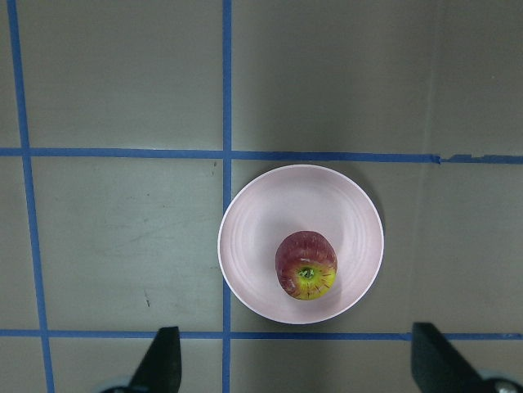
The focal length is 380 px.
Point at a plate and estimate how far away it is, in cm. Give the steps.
Location: (261, 237)
Endpoints: (217, 244), (383, 244)
Size in the image = 383 - 217 = 166 px
Real size ~ 20.0 cm
Distance from the camera = focal length * real size / size in the image = 380 * 20.0 / 166 = 45.8 cm
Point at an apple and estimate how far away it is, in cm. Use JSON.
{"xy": [307, 265], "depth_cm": 41.1}
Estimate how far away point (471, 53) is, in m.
0.437
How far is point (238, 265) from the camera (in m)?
0.477
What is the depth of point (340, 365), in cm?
51.9
